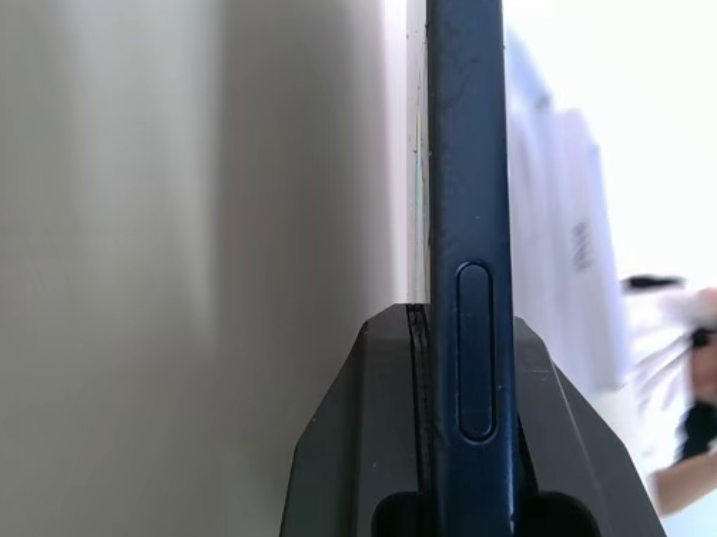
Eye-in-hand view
Looking at this photo, what's the depth of the surface at (143, 279)? Use inches. Answer in JSON.
Answer:
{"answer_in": 4.1}
From the camera's point of view, is the surface at (509, 267) or the surface at (148, 87) farther away? Answer in JSON.
Answer:
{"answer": "surface at (148, 87)"}
closer one? the surface at (435, 17) / the surface at (170, 6)
Answer in JSON.
Answer:
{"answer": "surface at (435, 17)"}
The surface at (207, 2) to the surface at (509, 267), how far? Use inches. Answer in JSON.
Answer:
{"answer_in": 4.2}
What's the camera depth reading for the surface at (207, 2)? Use inches. Answer in JSON.
Answer:
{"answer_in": 5.2}
How far into the scene is the surface at (181, 175), counting from the camera? Use inches. Answer in JSON.
Answer:
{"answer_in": 4.6}
What's the 3D distance the surface at (148, 87) to the surface at (181, 175)? Use inches. Answer in JSON.
Answer:
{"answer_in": 0.7}
